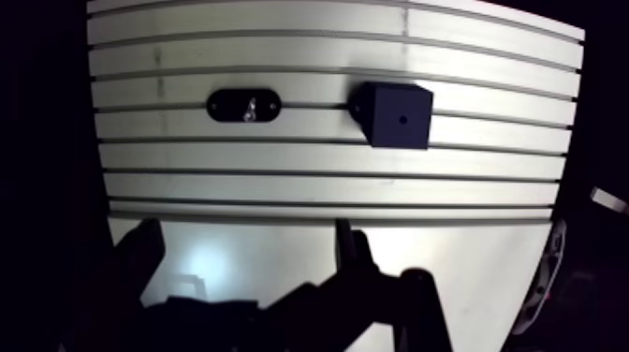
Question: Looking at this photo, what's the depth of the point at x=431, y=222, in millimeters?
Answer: 561 millimeters

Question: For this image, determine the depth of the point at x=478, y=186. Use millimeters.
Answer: 540 millimeters

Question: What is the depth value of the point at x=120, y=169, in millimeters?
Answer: 525 millimeters

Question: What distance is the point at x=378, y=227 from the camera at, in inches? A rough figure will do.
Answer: 22 inches

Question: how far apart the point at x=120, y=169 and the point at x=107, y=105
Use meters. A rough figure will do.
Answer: 0.11 meters

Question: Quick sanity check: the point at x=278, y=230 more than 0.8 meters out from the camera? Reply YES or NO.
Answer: NO

